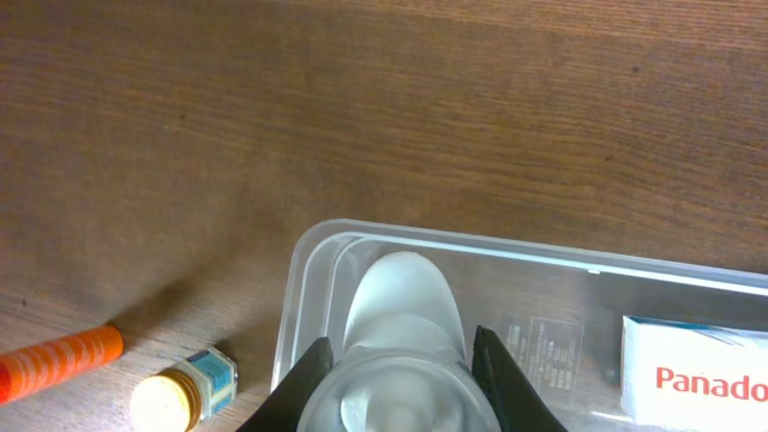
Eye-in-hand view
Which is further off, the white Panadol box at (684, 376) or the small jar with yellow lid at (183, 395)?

Farther: the small jar with yellow lid

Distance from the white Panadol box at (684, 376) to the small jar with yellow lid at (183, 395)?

Around 25.9 cm, point to point.

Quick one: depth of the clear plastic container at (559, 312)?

Estimated at 22.8 cm.

